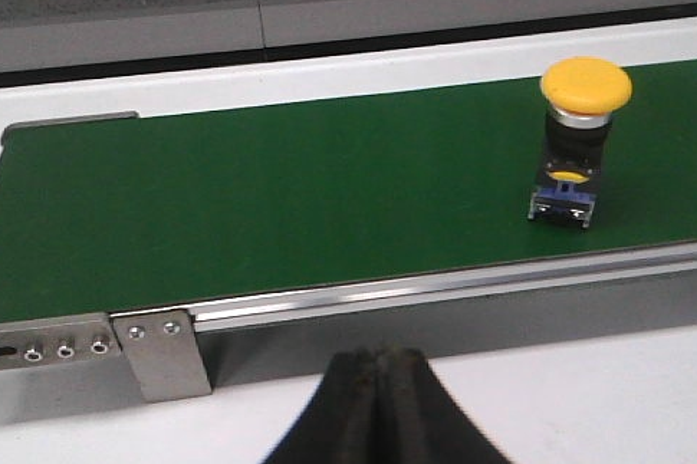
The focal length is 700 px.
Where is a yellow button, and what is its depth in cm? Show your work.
Position in the image: (582, 85)
Edge pixels: (541, 85), (631, 85)
Size in pixels = 631 - 541 = 90 px
Actual size ≈ 3.9 cm
Distance = focal length * actual size / size in pixels = 700 * 3.9 / 90 = 30.3 cm
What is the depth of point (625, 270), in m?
0.346
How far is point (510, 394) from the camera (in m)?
0.365
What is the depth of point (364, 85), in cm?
56.0
